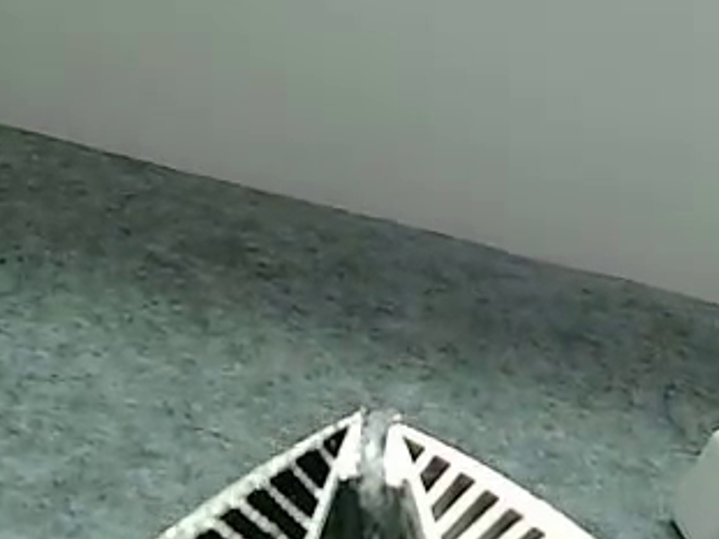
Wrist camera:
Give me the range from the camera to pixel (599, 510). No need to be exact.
about 10 inches
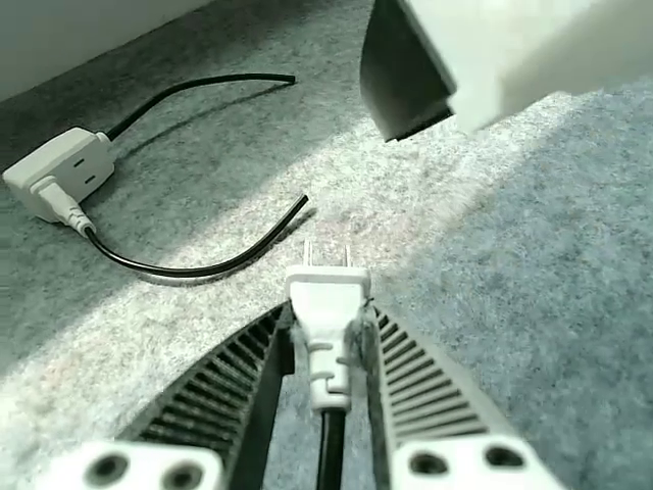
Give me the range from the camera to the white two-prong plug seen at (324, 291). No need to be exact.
about 5 inches
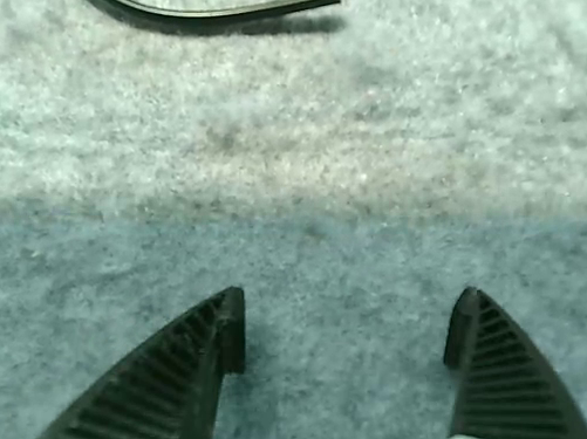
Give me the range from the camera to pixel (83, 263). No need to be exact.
about 5 inches
